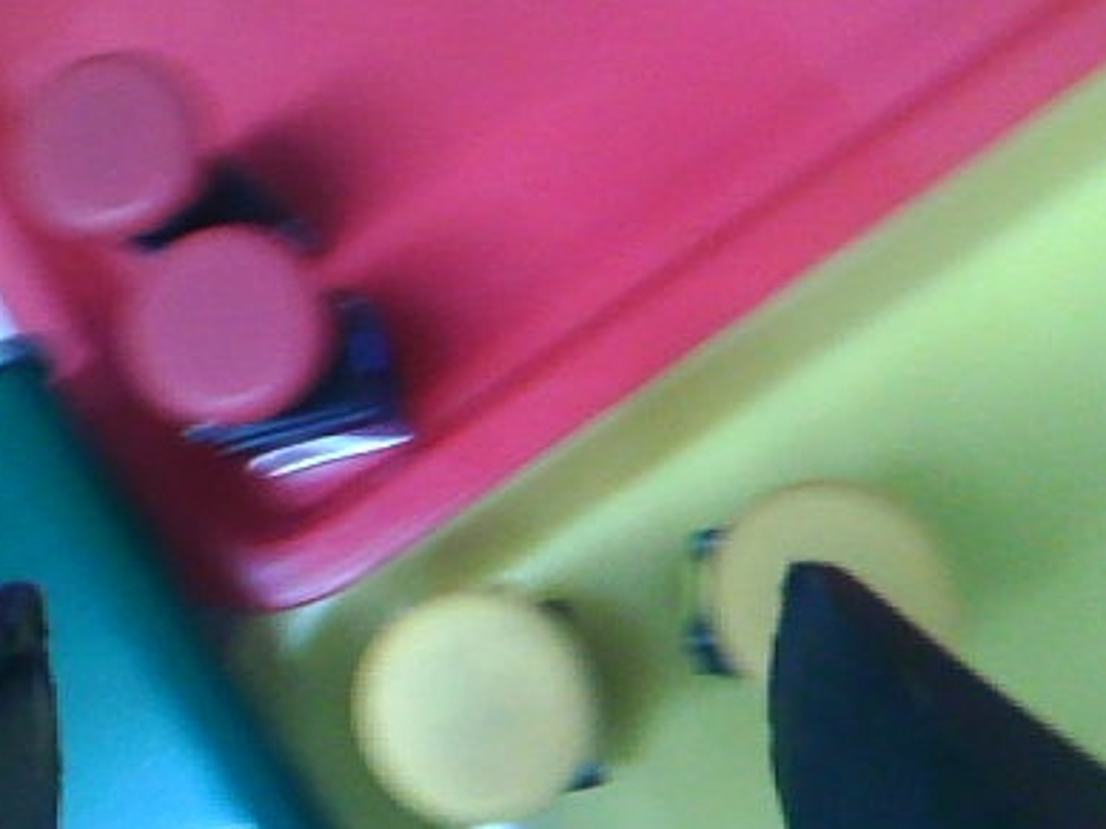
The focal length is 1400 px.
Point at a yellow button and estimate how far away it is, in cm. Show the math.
Location: (474, 702)
Endpoints: (458, 593), (490, 821)
Apparent size = √((490 - 458)² + (821 - 593)²) = 230 px
Physical size ≈ 3.7 cm
Distance from the camera = focal length · physical size / apparent size = 1400 · 3.7 / 230 = 22.5 cm
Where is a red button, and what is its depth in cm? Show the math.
Location: (226, 334)
Endpoints: (126, 324), (332, 324)
Apparent size = 332 - 126 = 206 px
Physical size ≈ 3.9 cm
Distance from the camera = focal length · physical size / apparent size = 1400 · 3.9 / 206 = 26.5 cm
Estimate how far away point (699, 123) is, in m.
0.328
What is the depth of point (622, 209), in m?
0.326
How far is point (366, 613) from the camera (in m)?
0.295
